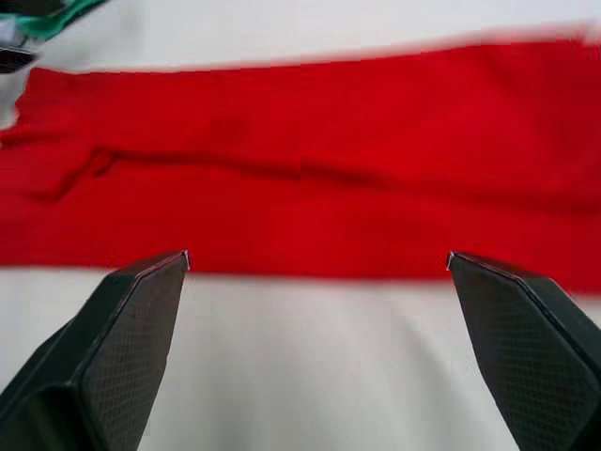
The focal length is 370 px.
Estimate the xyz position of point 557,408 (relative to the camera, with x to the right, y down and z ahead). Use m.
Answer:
(0.042, 0.031, 0.060)

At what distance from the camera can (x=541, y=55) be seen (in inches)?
7.75

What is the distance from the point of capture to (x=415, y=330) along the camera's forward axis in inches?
5.57

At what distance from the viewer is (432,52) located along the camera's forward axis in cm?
22.5

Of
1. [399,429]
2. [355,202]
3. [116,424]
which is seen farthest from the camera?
[355,202]

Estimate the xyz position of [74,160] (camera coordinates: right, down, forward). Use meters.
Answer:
(-0.159, -0.044, 0.256)

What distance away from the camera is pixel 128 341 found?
0.214 ft

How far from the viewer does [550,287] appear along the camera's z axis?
2.72 inches

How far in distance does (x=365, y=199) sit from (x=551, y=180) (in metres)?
0.081

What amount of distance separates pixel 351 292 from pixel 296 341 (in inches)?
1.22

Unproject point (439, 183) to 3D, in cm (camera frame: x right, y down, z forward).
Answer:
(6.5, -1.8, 17.4)

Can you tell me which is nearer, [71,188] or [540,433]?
[540,433]

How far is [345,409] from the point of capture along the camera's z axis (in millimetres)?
135

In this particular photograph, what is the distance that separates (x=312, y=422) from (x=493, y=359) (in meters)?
0.080

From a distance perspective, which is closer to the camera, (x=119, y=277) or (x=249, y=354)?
(x=119, y=277)

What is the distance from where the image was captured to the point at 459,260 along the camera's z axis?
0.097 meters

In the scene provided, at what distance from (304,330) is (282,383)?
0.075 ft

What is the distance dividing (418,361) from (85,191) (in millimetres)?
227

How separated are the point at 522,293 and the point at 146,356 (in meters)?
0.074

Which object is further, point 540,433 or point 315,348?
point 315,348

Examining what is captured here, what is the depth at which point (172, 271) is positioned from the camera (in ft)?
0.299

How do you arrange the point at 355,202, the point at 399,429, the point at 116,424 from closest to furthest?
the point at 116,424 → the point at 399,429 → the point at 355,202

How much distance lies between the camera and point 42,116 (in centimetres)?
29.2
